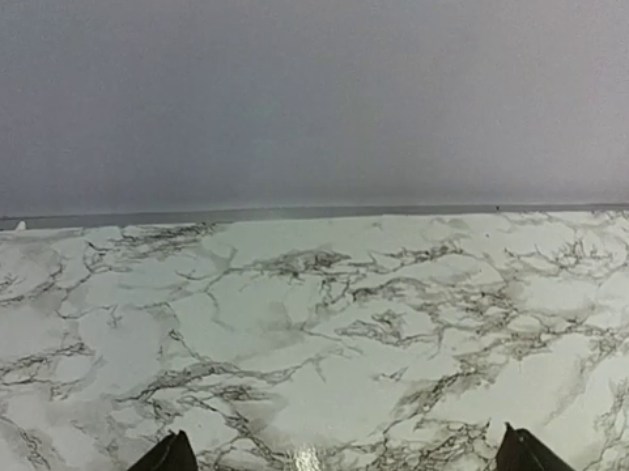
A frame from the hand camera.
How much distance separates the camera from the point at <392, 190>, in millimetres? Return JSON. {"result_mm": 552}
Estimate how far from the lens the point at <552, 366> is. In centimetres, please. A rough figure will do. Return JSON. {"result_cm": 39}
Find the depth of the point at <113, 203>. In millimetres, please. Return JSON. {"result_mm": 486}
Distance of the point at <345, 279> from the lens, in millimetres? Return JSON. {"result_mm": 454}
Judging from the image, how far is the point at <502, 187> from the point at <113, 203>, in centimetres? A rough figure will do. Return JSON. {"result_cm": 52}
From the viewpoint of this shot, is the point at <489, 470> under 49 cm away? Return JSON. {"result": true}
